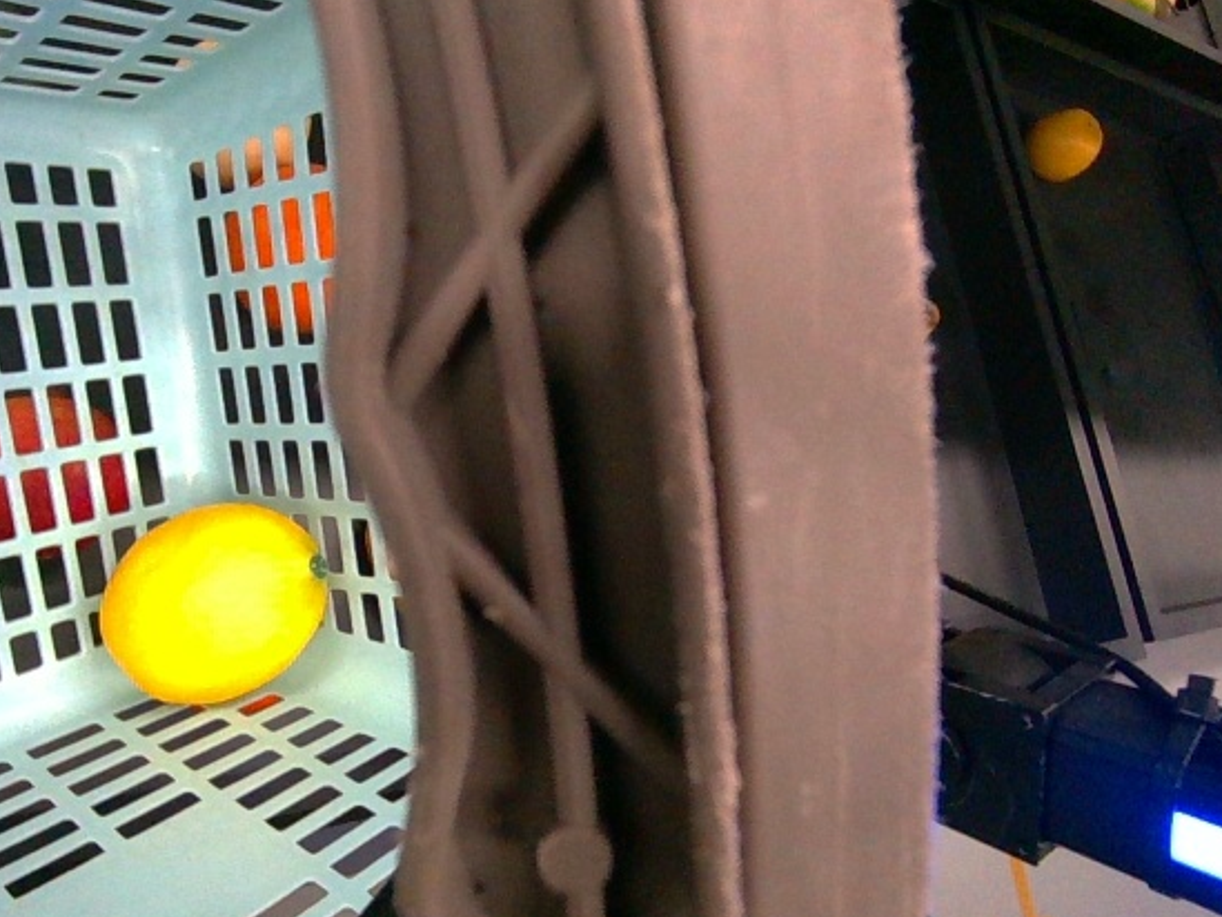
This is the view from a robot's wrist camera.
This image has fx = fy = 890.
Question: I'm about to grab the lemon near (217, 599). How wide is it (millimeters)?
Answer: Best guess: 73mm.

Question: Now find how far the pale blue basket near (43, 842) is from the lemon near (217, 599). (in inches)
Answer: Straight line: 3.3in.

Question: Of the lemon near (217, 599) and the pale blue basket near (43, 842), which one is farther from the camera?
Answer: Farther: the lemon

